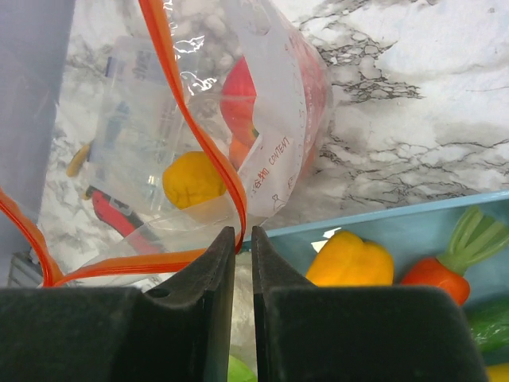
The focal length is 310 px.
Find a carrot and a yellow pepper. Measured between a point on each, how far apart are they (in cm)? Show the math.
Carrot: at (479, 236), depth ≈ 22.9 cm
Yellow pepper: at (348, 262), depth ≈ 24.0 cm
Difference across the image ≈ 9.7 cm
Depth difference = 24.0 - 22.9 = 1.1 cm
Total distance = sqrt(difference across the image^2 + depth difference^2) = sqrt(9.7^2 + 1.1^2) = 9.8 cm
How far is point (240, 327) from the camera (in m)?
0.243
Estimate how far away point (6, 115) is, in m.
0.523
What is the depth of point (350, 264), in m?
0.240
